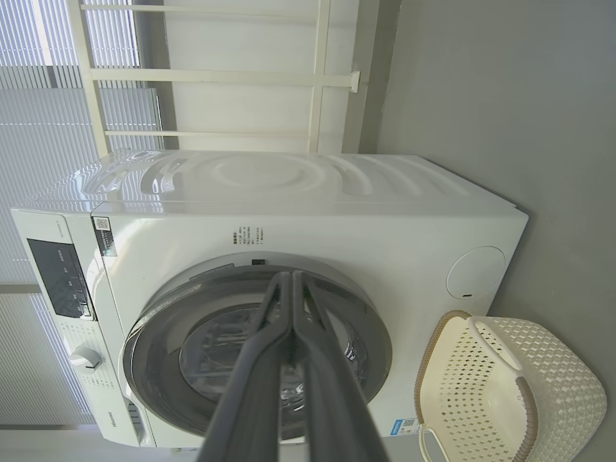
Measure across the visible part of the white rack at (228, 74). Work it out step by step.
Physical size ≈ 89.8 cm
Edges: (81, 78), (358, 72)
Apparent size = √((358 − 81)² + (78 − 72)²) = 277 px
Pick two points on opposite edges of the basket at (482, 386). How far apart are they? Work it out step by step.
Physical size ≈ 28.9 cm
Edges: (416, 386), (602, 386)
Apparent size = 602 − 416 = 186 px
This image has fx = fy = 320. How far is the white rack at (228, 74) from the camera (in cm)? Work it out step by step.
Depth = focal length × physical size / apparent size = 320 × 89.8 / 277 = 103.7 cm
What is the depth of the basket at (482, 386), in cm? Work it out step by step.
Depth = focal length × physical size / apparent size = 320 × 28.9 / 186 = 49.7 cm
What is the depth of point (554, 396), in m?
0.35
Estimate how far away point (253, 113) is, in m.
1.15
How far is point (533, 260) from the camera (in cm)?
49.5
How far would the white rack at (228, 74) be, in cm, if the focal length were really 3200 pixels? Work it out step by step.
Depth = focal length × physical size / apparent size = 3200 × 89.8 / 277 = 1037.4 cm
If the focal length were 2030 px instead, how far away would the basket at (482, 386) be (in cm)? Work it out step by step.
Depth = focal length × physical size / apparent size = 2030 × 28.9 / 186 = 315.4 cm
